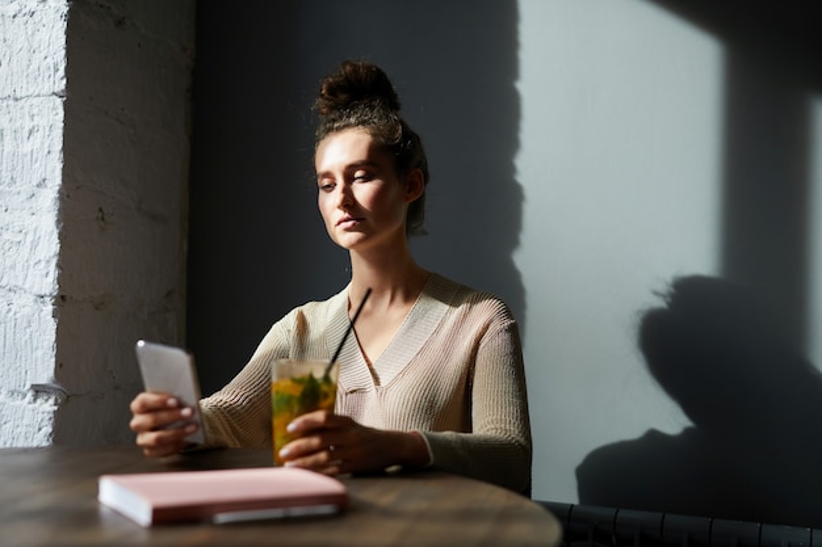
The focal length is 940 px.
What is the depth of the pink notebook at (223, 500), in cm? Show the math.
Edges: (99, 501), (346, 490)
Real span: about 22.7 cm
Apparent span = sqrt((346 - 99)^2 + (501 - 490)^2) = 247 px
Distance = focal length * real span / apparent span = 940 * 22.7 / 247 = 86.4 cm
